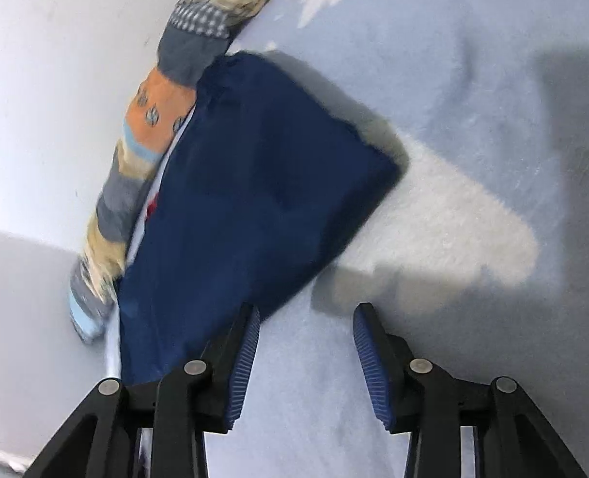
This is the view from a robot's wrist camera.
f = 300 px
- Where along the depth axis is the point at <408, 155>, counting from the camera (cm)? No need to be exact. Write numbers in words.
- Ten centimetres
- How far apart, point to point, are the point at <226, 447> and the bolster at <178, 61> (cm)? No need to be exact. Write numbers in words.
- Fifty-seven centimetres
